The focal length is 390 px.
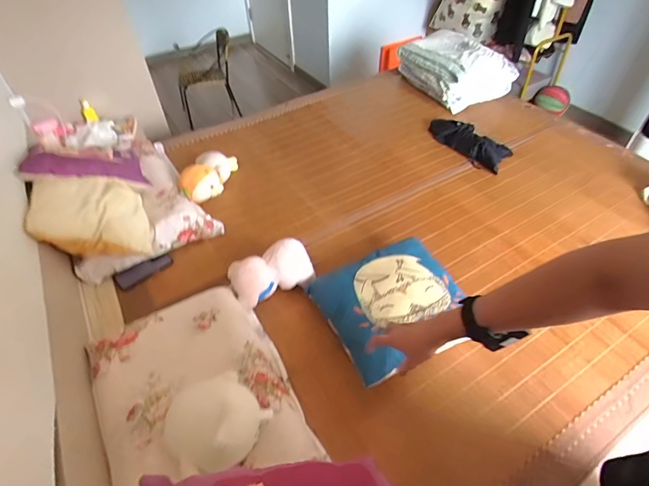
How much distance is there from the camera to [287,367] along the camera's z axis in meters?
0.964

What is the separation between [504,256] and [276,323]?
2.230 feet

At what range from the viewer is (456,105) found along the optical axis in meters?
1.599

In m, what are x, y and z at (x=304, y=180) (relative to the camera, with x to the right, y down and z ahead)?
(-0.074, -0.234, 1.480)

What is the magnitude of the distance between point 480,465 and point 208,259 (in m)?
0.923

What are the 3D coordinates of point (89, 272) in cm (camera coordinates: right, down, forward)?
(-68.7, 8.6, 115.2)

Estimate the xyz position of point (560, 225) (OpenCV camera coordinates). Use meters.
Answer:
(0.712, -0.052, 1.187)

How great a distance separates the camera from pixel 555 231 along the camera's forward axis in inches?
46.41

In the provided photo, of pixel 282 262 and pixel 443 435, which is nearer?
pixel 443 435

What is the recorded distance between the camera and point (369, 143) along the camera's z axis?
5.251ft

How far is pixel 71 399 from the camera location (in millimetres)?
767

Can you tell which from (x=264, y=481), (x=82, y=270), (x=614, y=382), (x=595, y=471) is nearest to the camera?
(x=264, y=481)

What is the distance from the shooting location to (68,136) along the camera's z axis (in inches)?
72.72

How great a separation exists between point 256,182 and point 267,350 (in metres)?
0.713

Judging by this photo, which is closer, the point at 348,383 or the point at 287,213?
the point at 348,383

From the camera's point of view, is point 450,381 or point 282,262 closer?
point 450,381

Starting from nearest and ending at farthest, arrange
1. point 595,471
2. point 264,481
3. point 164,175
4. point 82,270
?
1. point 264,481
2. point 595,471
3. point 82,270
4. point 164,175

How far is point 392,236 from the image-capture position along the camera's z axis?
1278mm

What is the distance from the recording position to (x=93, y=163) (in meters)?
1.232

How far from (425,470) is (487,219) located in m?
0.762

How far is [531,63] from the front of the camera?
6.421 feet

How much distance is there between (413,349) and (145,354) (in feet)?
2.060

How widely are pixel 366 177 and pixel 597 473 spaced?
104.7 cm
